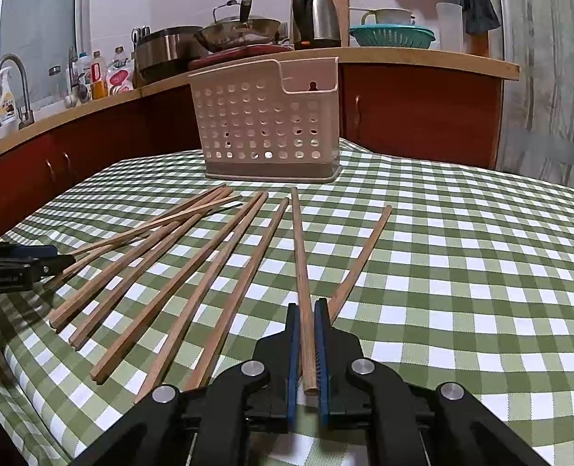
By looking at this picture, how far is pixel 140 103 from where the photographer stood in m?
0.864

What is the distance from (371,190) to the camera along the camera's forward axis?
0.296 meters

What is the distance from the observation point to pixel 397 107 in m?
0.571

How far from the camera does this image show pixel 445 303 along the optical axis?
0.489ft

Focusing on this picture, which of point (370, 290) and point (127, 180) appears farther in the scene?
point (127, 180)

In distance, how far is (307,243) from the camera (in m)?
0.221

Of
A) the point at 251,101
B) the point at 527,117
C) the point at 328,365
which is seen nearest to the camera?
the point at 328,365

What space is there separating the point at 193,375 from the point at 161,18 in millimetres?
1866

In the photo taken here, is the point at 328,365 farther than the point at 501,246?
No

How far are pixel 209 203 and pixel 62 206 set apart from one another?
34.2 cm

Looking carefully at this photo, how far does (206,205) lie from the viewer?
28.5cm

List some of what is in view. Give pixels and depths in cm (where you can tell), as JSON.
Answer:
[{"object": "tap", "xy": [27, 100]}, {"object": "teal colander", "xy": [391, 37], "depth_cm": 69.2}, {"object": "window", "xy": [22, 19]}, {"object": "kettle", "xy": [316, 25], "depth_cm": 67.0}, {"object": "pot", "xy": [164, 49], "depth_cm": 86.6}, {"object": "wok", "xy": [237, 34], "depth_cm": 80.1}]

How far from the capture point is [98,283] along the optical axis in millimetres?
191

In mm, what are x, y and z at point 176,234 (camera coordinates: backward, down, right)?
(-244, 1, -99)

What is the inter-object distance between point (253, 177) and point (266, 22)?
2.623 ft

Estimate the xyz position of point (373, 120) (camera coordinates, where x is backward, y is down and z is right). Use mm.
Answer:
(-613, -264, 199)

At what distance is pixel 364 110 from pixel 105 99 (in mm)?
789

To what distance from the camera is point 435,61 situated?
46.4 cm
